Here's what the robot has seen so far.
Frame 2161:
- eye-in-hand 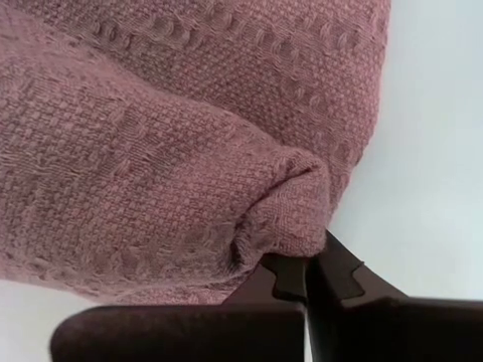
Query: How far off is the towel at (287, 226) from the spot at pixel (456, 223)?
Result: 0.104 m
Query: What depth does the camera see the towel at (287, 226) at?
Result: 0.088 m
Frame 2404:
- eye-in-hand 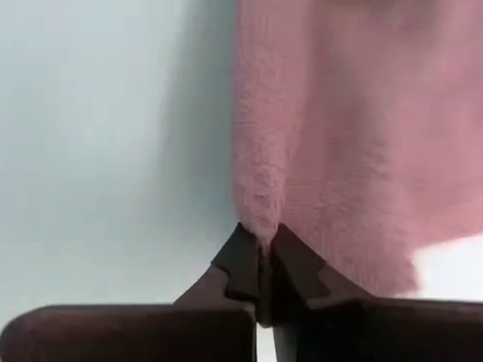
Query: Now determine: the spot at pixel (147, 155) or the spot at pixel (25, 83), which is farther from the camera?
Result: the spot at pixel (147, 155)
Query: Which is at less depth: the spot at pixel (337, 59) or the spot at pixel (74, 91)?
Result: the spot at pixel (74, 91)
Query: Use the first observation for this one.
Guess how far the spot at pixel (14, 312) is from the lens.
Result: 0.158 m
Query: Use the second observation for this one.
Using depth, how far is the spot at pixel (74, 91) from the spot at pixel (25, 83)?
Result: 0.015 m
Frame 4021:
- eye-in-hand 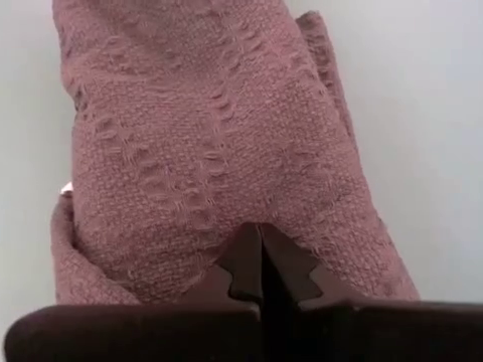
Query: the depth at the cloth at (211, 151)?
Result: 0.112 m
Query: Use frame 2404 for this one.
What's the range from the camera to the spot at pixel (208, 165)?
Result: 0.139 m
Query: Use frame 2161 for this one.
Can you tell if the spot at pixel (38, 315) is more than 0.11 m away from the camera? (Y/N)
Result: Y
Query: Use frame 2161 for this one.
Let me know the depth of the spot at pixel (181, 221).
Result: 0.103 m
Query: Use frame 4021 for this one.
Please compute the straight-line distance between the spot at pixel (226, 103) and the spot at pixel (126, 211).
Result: 0.052 m
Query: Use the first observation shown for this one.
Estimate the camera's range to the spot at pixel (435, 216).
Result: 0.144 m
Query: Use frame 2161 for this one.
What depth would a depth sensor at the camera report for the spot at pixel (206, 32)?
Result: 0.119 m
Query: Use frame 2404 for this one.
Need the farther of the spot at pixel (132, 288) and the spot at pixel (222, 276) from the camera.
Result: the spot at pixel (132, 288)
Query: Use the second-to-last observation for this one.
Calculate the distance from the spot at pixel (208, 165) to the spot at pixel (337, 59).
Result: 0.070 m
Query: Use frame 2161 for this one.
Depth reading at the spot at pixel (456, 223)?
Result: 0.143 m
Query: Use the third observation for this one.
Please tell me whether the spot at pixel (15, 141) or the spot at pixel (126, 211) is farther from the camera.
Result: the spot at pixel (15, 141)
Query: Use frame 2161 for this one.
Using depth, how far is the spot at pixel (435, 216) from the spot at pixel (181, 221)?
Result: 0.116 m
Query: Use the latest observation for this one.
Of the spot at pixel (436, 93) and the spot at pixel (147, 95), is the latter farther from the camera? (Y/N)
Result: N
